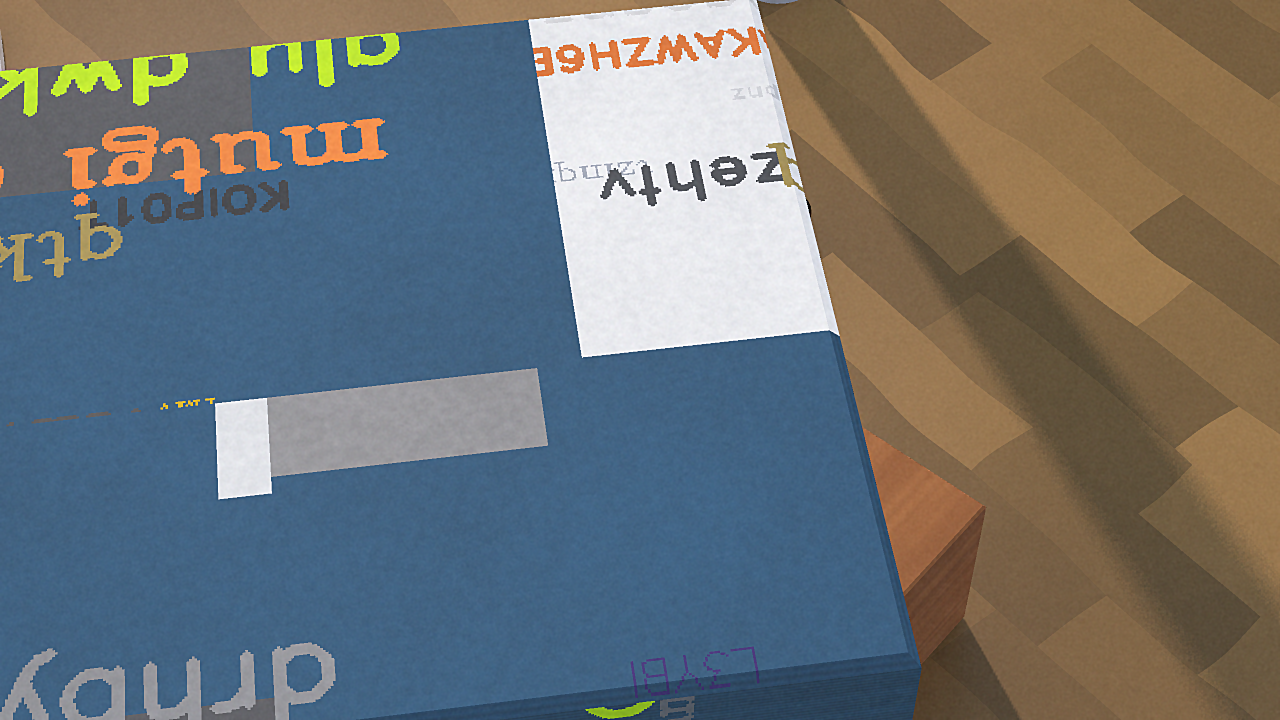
- true distance pixel <739, 176> to pixel <1031, 9> (centimetres): 24.9
- pixel <739, 176> depth (from camera) (centimetres): 17.6
- pixel <45, 573> depth from viewpoint (centimetres): 15.4
- nearer of pixel <834, 622> and pixel <248, 119>: pixel <834, 622>
